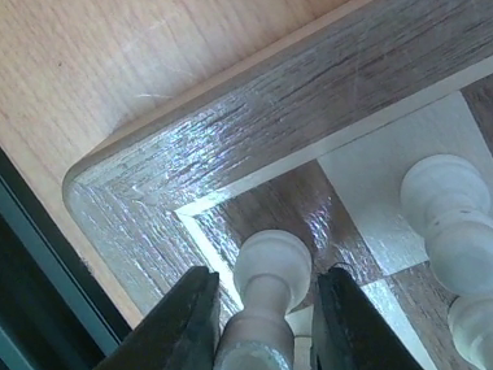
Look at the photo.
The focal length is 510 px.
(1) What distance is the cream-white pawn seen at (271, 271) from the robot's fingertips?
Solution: 0.4cm.
